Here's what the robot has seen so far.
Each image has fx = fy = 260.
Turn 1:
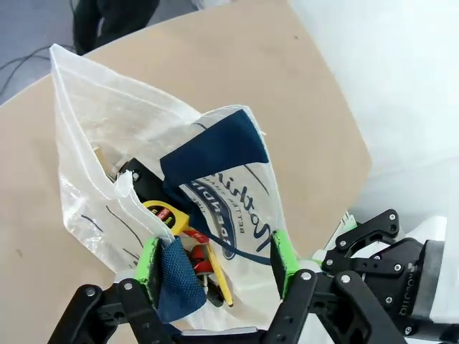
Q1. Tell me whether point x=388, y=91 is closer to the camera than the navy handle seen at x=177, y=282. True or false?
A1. False

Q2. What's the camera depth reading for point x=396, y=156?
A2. About 109.0 cm

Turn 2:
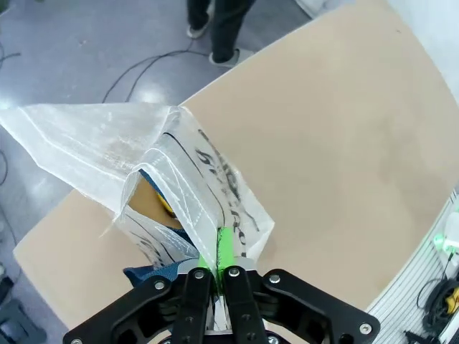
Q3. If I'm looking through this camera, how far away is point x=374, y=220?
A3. About 48.9 cm

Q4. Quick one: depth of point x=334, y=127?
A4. About 48.5 cm

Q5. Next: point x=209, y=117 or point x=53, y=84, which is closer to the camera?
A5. Point x=209, y=117

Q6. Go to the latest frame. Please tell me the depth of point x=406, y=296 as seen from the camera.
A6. About 65.5 cm

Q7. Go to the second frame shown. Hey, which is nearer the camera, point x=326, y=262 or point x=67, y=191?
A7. Point x=326, y=262

